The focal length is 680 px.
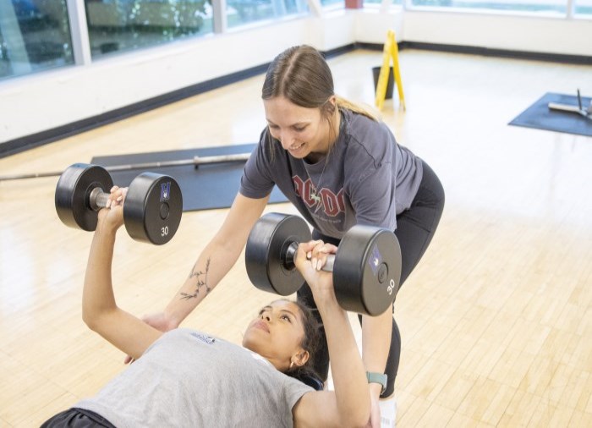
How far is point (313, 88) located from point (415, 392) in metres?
1.12

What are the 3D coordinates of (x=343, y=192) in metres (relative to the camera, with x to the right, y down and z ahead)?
(0.11, -0.05, 1.51)

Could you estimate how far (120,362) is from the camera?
89.0 inches

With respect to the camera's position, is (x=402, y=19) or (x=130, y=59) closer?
(x=130, y=59)

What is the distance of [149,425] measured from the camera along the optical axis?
1.30 metres

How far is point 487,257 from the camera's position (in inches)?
116

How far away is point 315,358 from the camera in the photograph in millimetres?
1684

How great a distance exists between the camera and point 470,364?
87.4 inches

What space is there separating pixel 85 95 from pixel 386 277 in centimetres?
399

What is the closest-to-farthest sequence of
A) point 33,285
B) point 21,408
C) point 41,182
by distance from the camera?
point 21,408 → point 33,285 → point 41,182

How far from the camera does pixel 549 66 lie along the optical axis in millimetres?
6648

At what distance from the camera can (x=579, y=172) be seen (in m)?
3.88

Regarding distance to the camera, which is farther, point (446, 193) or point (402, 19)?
point (402, 19)

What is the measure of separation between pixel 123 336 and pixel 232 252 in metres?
0.35

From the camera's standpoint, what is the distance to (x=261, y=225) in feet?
4.47

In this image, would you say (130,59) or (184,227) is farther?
(130,59)

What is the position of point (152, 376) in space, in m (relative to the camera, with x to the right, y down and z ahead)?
(-0.29, 0.33, 1.37)

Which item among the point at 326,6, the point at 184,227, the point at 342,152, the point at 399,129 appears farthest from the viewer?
the point at 326,6

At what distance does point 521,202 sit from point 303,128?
240 cm

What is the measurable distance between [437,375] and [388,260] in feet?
3.46

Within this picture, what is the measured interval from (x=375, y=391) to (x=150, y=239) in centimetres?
58

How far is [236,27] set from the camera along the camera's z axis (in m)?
6.29

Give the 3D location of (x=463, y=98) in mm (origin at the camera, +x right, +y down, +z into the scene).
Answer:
(1365, -939, 5500)
